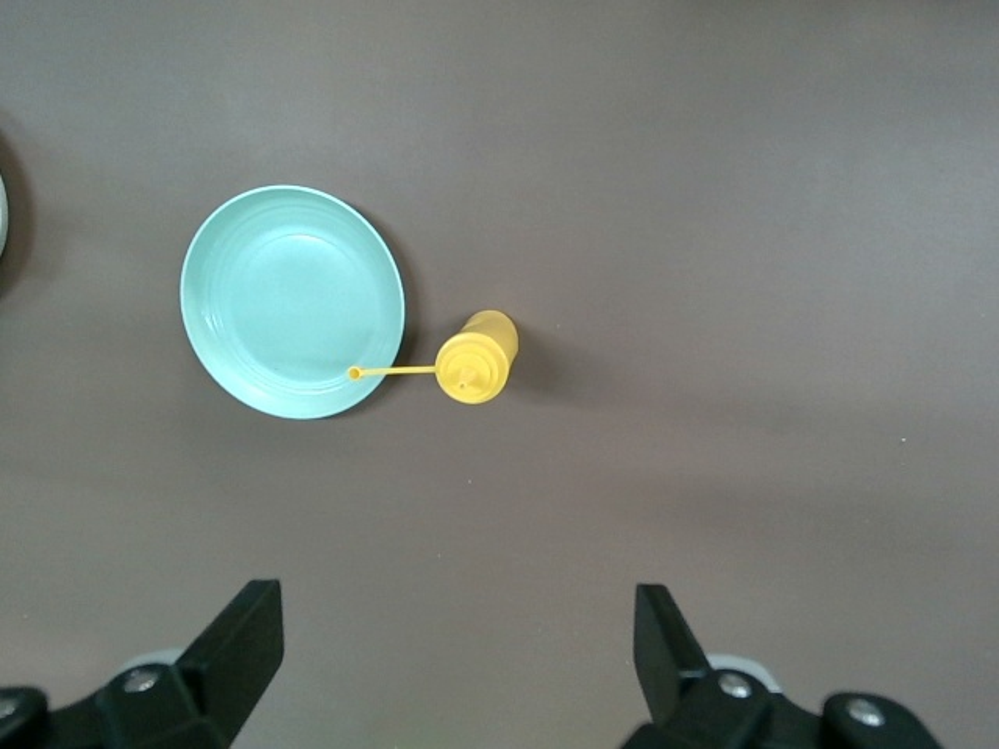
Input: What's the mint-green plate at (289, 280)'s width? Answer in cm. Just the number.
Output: 19.6
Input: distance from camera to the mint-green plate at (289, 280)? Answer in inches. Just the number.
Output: 20.8
